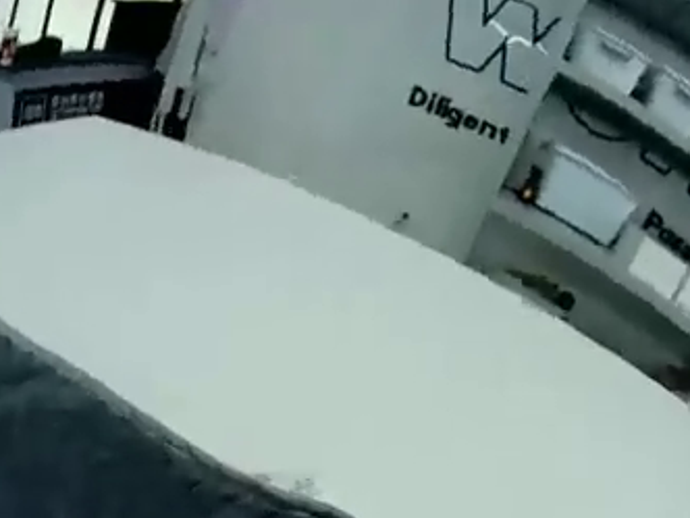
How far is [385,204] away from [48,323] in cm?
212.7

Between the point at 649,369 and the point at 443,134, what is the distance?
1629 millimetres

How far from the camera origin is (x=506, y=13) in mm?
1812

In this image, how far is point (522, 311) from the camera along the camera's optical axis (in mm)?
482

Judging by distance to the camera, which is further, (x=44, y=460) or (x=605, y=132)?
(x=605, y=132)

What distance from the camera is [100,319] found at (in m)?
0.25

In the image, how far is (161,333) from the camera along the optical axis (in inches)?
10.00

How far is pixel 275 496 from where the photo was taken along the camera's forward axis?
14.9cm

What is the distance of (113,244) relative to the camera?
0.33 metres

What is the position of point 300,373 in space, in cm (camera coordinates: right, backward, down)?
(-2.8, -26.3, 7.0)

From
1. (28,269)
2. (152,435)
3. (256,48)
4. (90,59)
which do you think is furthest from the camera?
(256,48)

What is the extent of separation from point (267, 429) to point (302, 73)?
2225 millimetres

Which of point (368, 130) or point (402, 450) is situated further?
point (368, 130)

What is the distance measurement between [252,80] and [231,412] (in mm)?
2295

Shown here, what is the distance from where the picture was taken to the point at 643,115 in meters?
1.22

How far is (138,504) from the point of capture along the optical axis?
137 mm

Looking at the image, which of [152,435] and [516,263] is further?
[516,263]

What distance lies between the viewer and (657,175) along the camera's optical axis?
1731 mm

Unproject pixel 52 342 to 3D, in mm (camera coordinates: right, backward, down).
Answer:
(-172, -215, 39)

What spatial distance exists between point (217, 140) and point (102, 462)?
2427 millimetres

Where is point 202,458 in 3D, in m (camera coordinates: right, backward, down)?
(-0.060, -0.163, 0.081)

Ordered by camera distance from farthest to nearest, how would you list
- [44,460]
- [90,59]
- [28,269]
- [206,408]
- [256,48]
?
1. [256,48]
2. [90,59]
3. [28,269]
4. [206,408]
5. [44,460]

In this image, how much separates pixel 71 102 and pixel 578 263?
251.3cm
